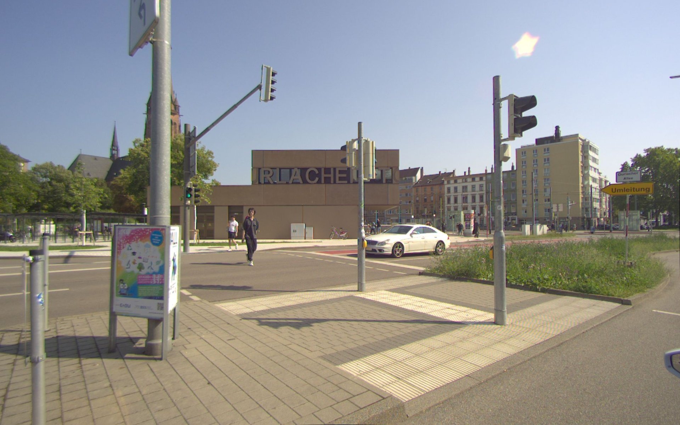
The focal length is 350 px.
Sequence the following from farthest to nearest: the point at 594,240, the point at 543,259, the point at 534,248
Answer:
the point at 594,240, the point at 534,248, the point at 543,259

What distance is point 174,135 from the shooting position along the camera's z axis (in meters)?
72.9

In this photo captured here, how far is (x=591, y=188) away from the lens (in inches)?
436

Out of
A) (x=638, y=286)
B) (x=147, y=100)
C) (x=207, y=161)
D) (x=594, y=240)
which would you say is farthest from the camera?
(x=207, y=161)

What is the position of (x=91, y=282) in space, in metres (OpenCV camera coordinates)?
(-5.66, 1.45, 7.86)

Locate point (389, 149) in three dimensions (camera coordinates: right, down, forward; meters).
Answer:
(4.06, -5.44, 30.41)

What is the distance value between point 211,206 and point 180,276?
23.4 m

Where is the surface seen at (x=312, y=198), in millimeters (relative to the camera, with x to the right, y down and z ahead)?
(-2655, -1373, 30325)

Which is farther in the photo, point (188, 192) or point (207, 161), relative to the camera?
point (207, 161)

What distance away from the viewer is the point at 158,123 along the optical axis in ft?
11.7

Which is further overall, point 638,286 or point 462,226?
point 462,226

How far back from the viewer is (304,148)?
30.4 m

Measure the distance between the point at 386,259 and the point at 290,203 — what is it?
18.4 meters

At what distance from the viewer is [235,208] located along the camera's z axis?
3061 cm

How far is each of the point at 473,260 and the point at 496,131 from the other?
15.2ft

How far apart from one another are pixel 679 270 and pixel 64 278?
1665 cm

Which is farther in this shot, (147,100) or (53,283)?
(53,283)

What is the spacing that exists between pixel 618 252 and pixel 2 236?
44225 mm

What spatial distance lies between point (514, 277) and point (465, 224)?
3144 centimetres

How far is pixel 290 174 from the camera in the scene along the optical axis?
3039cm

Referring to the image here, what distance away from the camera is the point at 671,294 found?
711cm

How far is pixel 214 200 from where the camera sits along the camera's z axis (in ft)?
99.4

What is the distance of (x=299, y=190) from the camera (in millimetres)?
30305
